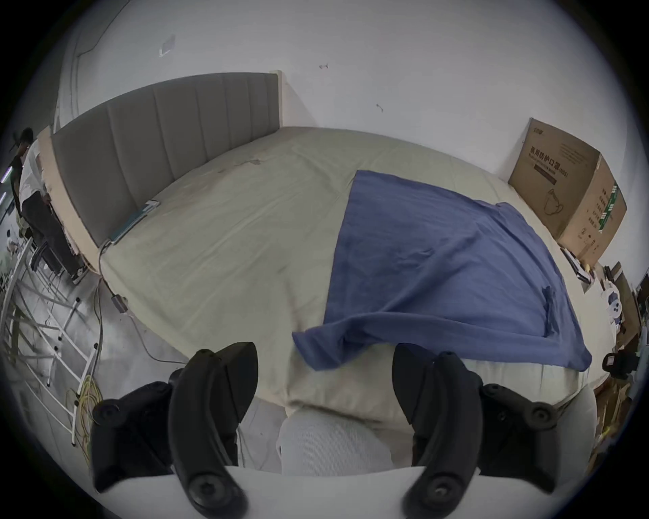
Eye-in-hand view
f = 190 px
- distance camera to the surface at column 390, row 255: 26.6 centimetres
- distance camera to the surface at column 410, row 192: 41.4 centimetres
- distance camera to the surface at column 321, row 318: 19.9 centimetres
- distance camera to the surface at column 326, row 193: 38.1 centimetres
